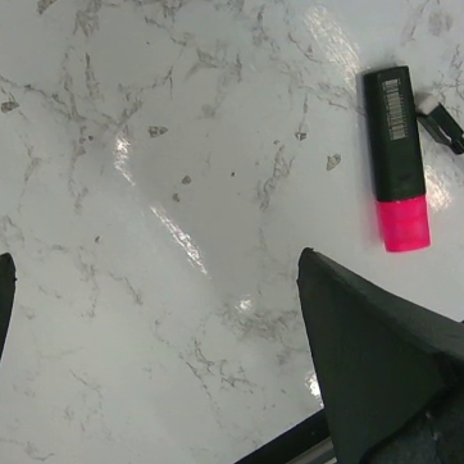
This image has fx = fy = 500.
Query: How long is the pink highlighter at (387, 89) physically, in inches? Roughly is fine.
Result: 4
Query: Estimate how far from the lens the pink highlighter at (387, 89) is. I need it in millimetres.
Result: 270
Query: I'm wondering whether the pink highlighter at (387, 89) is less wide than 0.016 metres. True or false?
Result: False
